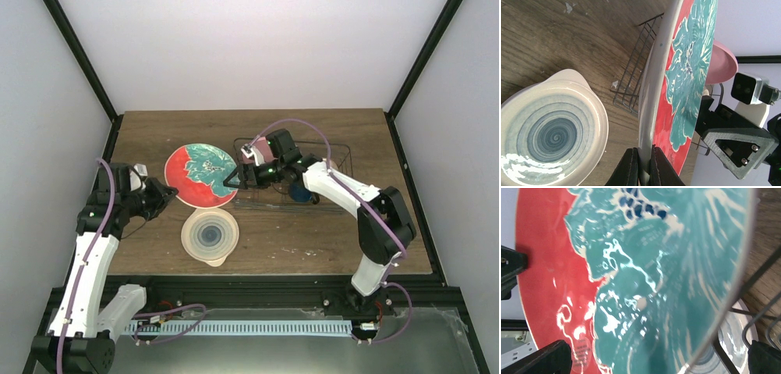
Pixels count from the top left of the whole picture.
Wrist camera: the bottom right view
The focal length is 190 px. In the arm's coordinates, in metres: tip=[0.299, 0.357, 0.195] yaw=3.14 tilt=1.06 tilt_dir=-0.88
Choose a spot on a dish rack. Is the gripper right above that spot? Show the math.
Dish rack: pixel (776, 299)
Going straight down, the gripper lands at: (660, 351)
Offset right in the picture ≈ 0.002 m
Offset up in the picture ≈ 0.051 m
Picture right, in the arm's axes = (cos(yaw), sin(yaw)) = (cos(3.14), sin(3.14)) = (-1.000, 0.002)
Picture up, in the arm's axes = (-sin(yaw), cos(yaw)) = (-0.002, -1.000)
Move = offset right * picture right + offset up * picture up = 0.002 * (-1.000, 0.002) + 0.051 * (-0.002, -1.000) = (-0.002, -0.051) m
Goal = tip + move = (0.299, 0.357) + (-0.002, -0.051) = (0.297, 0.306) m
Distance to move = sqrt((-0.002)^2 + (-0.051)^2) = 0.051 m
Lined up (within 0.02 m)? 0.051 >= 0.02, so no
